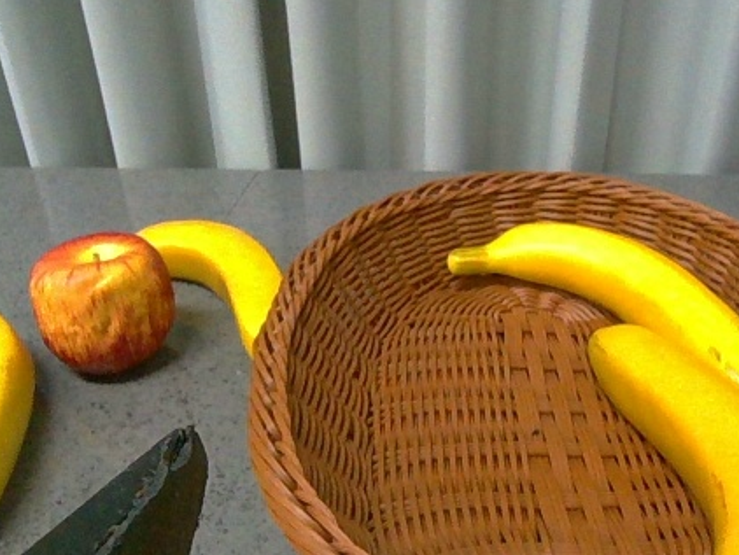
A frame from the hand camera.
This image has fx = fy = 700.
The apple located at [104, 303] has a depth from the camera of thirty-six centimetres.
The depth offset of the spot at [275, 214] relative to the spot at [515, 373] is twenty-one centimetres.
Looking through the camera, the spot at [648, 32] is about fifty-nine centimetres away.
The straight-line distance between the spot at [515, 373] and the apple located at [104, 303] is twenty-one centimetres.
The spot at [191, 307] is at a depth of forty-four centimetres.
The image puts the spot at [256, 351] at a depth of twenty-nine centimetres.
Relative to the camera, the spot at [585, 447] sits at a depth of thirty centimetres.
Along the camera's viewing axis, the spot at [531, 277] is forty-one centimetres out.
